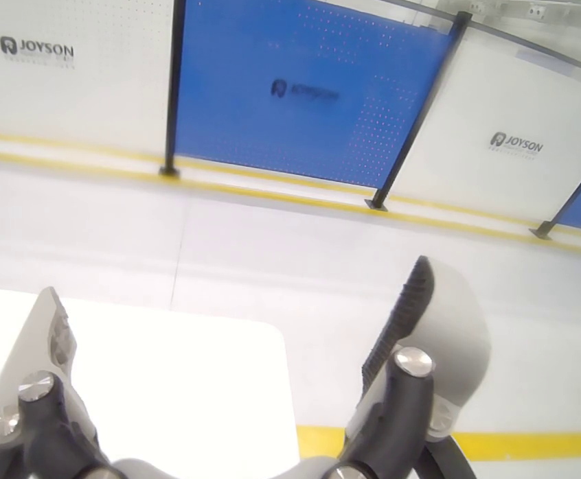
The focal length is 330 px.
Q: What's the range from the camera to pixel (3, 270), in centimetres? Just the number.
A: 114.9
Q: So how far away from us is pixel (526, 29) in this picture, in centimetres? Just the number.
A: 210.1
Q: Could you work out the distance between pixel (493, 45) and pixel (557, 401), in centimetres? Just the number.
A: 182.2
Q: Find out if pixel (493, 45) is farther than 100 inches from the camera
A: no
